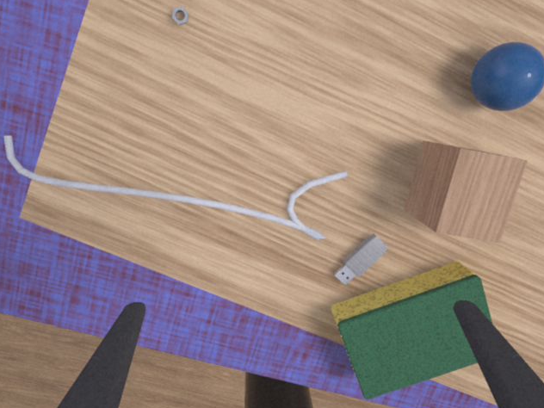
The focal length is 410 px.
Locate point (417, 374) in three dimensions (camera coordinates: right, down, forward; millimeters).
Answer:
(109, 128, 307)

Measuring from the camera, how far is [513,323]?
1.107 feet

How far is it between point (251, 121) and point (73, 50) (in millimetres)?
128

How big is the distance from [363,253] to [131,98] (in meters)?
0.20

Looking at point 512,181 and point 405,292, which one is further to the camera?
point 405,292

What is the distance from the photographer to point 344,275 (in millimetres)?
313

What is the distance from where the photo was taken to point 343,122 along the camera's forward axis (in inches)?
11.49

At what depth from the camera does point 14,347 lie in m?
1.03

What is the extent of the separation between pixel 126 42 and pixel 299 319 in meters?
0.24

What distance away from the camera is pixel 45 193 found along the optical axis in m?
0.29

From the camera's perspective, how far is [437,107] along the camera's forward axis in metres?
0.29

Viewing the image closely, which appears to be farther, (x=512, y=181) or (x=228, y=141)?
(x=228, y=141)

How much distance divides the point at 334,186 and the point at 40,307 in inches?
9.70

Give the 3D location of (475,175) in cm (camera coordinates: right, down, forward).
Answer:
(12.3, -1.7, 24.9)

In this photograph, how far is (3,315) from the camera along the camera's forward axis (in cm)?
100.6

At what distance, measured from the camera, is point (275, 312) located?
325 mm

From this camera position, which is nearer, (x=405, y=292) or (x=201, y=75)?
(x=201, y=75)

